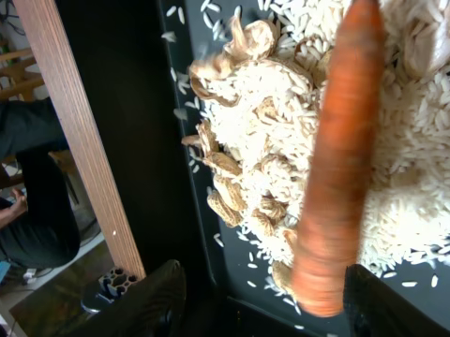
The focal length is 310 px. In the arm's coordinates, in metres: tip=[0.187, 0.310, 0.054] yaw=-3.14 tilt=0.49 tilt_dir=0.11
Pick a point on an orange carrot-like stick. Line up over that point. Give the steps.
Orange carrot-like stick: pixel (327, 244)
Where the gripper would land: (301, 221)
Gap right in the image: about 0.012 m
Gap up in the image: about -0.005 m
Image right, in the arm's axes = (cos(yaw), sin(yaw)) = (cos(-3.14), sin(-3.14)) = (-1.000, -0.002)
Image up, in the arm's axes = (-sin(yaw), cos(yaw)) = (0.002, -1.000)
Move = gap right * image right + gap up * image up = 0.012 * (-1.000, -0.002) + (-0.005) * (0.002, -1.000) = (-0.012, 0.005) m
Target = tip + move = (0.187, 0.310) + (-0.012, 0.005) = (0.175, 0.315) m
Length of the move = sqrt((-0.012)^2 + 0.005^2) = 0.013 m
Already lined up (within 0.02 m)? 0.013 < 0.02, so yes
